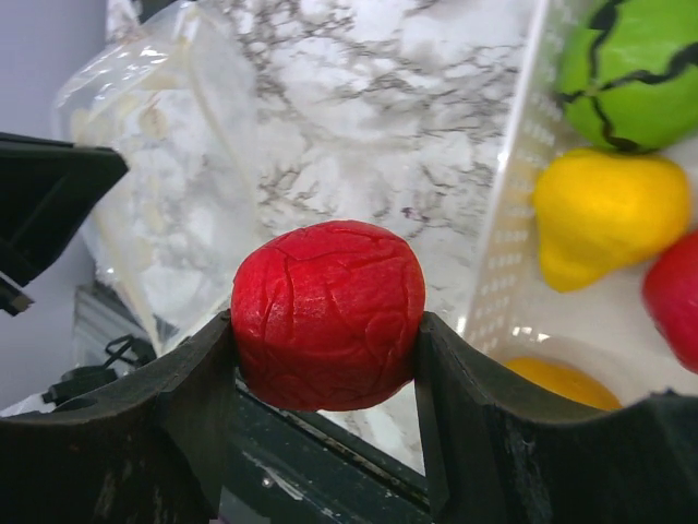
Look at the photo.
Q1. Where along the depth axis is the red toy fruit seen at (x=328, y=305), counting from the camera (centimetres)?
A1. about 12 centimetres

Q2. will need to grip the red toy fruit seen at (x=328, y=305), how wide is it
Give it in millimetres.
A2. about 55 millimetres

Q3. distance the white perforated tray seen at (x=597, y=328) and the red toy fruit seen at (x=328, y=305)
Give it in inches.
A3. about 9 inches

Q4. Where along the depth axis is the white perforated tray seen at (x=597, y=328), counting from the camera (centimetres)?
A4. about 27 centimetres

